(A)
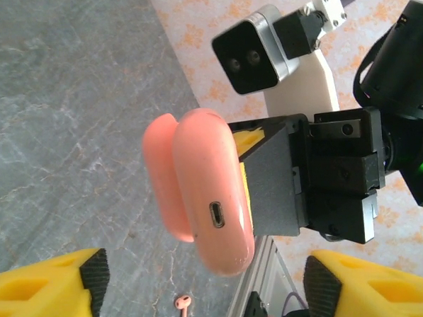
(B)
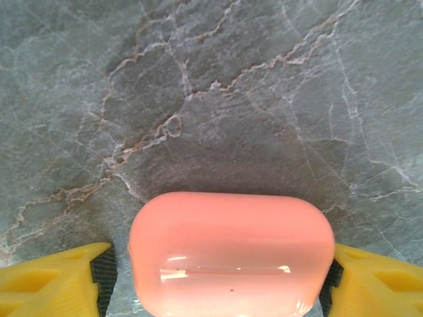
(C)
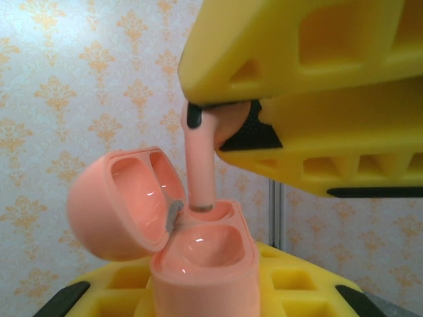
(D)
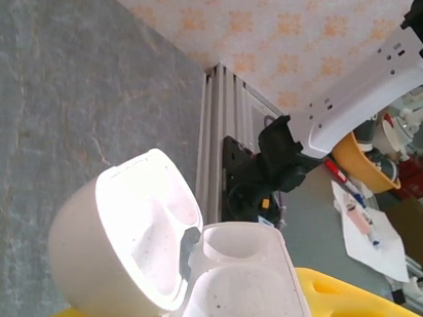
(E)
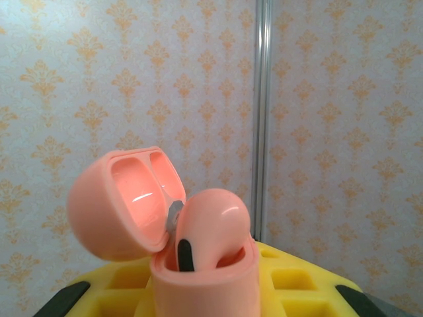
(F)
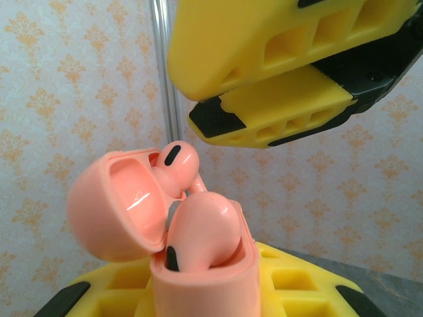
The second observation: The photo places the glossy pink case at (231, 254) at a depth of 7 centimetres.
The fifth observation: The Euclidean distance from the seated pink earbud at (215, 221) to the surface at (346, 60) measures 68 centimetres.
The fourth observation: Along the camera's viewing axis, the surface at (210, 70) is 85 centimetres out.
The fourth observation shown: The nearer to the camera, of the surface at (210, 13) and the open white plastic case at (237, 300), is the open white plastic case at (237, 300).
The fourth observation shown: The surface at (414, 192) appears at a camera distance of 351 centimetres.
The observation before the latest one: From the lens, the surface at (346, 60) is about 61 centimetres away.
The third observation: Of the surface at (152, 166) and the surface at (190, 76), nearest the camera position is the surface at (190, 76).
